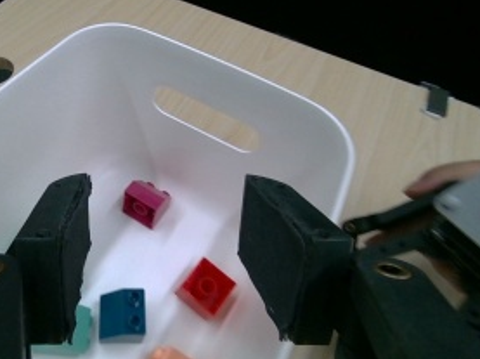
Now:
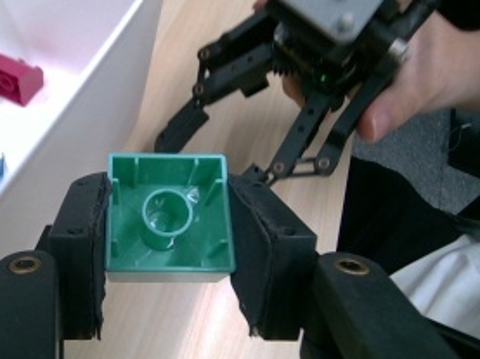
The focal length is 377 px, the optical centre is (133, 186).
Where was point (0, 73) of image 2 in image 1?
[137, 201]
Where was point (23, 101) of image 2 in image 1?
[152, 225]
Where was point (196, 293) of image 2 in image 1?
out of view
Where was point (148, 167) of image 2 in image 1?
out of view
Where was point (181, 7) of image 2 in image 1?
hidden
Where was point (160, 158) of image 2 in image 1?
out of view
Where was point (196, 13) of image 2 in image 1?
hidden
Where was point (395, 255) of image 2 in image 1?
out of view
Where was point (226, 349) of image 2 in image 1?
out of view
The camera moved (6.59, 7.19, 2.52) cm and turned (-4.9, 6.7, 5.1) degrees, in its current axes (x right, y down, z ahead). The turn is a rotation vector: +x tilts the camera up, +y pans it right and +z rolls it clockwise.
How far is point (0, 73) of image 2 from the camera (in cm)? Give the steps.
In image 1: (137, 201)
Lens distortion: small
Corrected for the turn = (137, 201) rotated by (4.9, -6.7, -5.1) degrees = (93, 170)
Shift in y = 170 - 73 = 97 px
Pixels from centre = 170 - 186 = -16 px
Depth = (focal length * move down - pixels from centre * move ahead) / shift = (377 * 7.19 - (-16) * 2.52) / 97 = (2710.63 - (-40.32)) / 97 = 2750.95 / 97 = 28.4 cm
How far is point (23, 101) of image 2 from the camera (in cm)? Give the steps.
In image 1: (152, 225)
Lens distortion: small
Corrected for the turn = (152, 225) rotated by (4.9, -6.7, -5.1) degrees = (110, 193)
Shift in y = 193 - 101 = 92 px
Pixels from centre = 193 - 186 = 7 px
Depth = (focal length * move down - pixels from centre * move ahead) / shift = (377 * 7.19 - 7 * 2.52) / 92 = (2710.63 - 17.64) / 92 = 2692.99 / 92 = 29.3 cm
